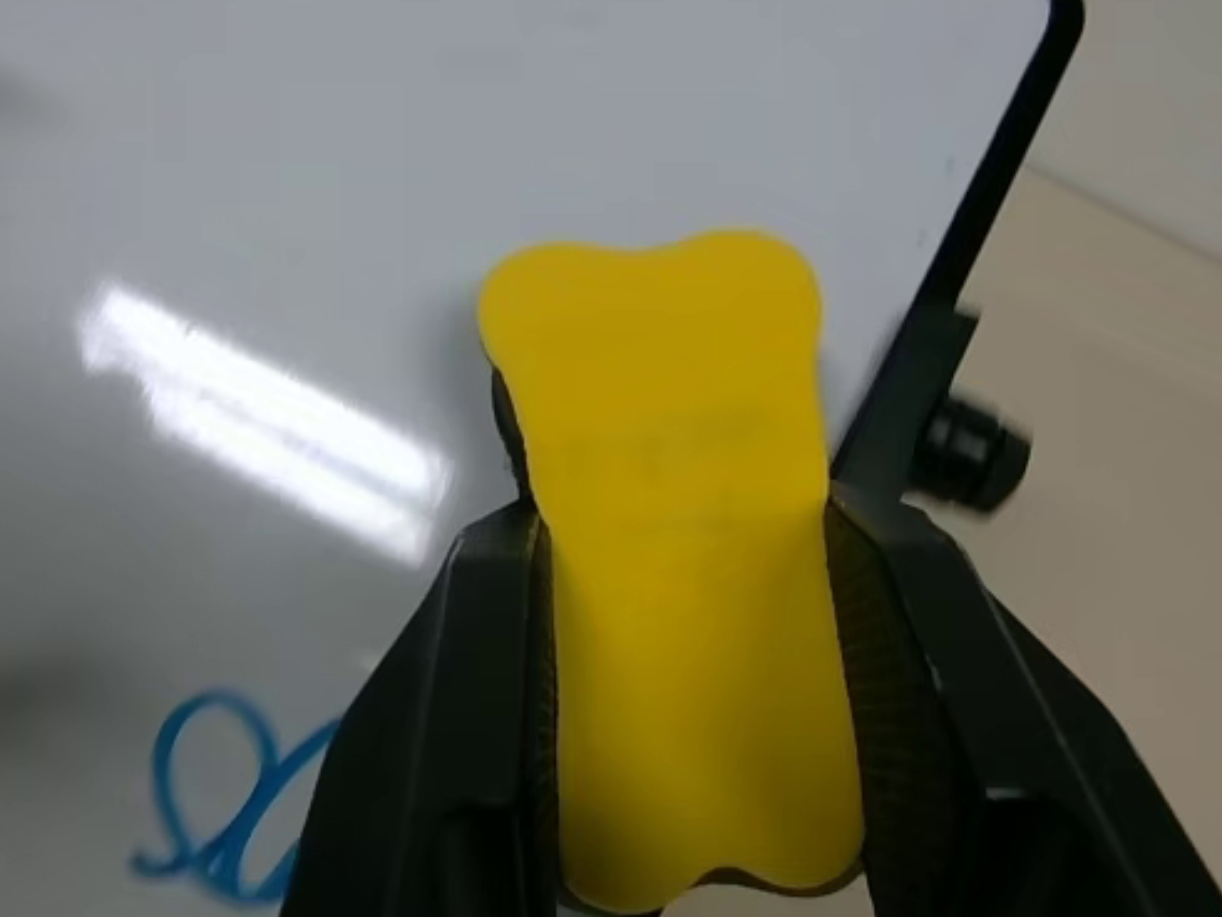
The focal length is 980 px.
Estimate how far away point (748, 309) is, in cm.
10.7
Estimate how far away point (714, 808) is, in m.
0.09
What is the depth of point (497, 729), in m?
0.07
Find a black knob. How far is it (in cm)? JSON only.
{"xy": [972, 451], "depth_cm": 12.3}
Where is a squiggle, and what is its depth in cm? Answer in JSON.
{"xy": [229, 808], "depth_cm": 10.2}
